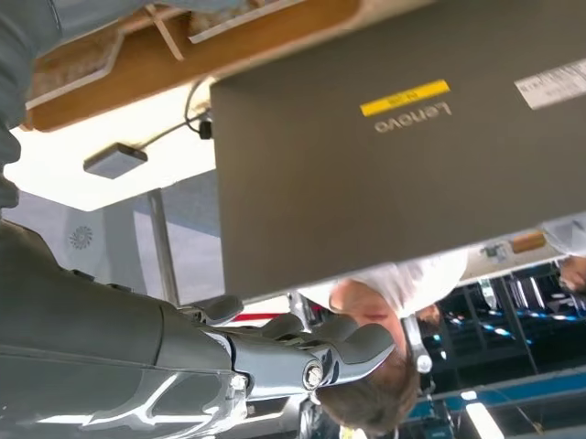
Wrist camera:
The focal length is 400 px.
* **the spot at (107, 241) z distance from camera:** 138.0 centimetres
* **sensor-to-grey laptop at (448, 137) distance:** 30.2 centimetres
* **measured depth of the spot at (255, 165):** 34.5 centimetres
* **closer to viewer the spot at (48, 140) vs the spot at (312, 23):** the spot at (312, 23)
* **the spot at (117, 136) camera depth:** 46.6 centimetres
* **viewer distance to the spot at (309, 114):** 35.4 centimetres
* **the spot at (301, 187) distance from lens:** 32.0 centimetres
